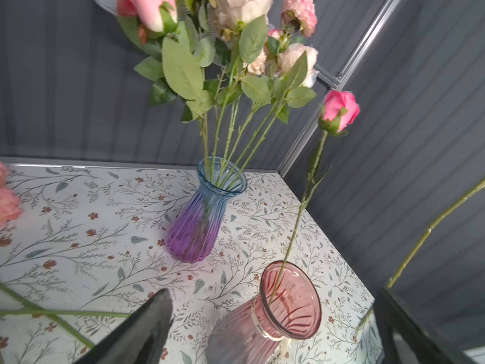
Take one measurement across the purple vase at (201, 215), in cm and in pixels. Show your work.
Actual span ~ 22.2 cm
Edge pixels: (180, 260), (228, 162)
Span in pixels = sqrt((228 - 180)**2 + (260 - 162)**2) = 109 px
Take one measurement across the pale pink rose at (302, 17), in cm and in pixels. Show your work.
Actual span ~ 6.3 cm
Edge pixels: (282, 17), (316, 17)
Span in pixels = 316 - 282 = 34 px
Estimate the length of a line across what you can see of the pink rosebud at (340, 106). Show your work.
Actual span ~ 5.7 cm
Edge pixels: (326, 124), (352, 94)
Span in pixels = sqrt((352 - 326)**2 + (124 - 94)**2) = 40 px
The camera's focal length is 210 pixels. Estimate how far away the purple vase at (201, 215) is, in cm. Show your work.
Depth = focal length * actual span / span in pixels = 210 * 22.2 / 109 = 42.8 cm
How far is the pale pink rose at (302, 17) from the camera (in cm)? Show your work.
Depth = focal length * actual span / span in pixels = 210 * 6.3 / 34 = 38.9 cm
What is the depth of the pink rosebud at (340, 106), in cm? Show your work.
Depth = focal length * actual span / span in pixels = 210 * 5.7 / 40 = 29.9 cm
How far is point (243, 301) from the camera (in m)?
0.472
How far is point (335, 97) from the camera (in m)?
0.300
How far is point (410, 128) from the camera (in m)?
0.700
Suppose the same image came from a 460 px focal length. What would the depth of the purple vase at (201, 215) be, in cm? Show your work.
Depth = focal length * actual span / span in pixels = 460 * 22.2 / 109 = 93.7 cm
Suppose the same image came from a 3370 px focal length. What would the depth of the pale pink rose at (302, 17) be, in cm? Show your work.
Depth = focal length * actual span / span in pixels = 3370 * 6.3 / 34 = 624.4 cm
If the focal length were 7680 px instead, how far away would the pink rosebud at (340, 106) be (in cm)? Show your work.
Depth = focal length * actual span / span in pixels = 7680 * 5.7 / 40 = 1094.4 cm
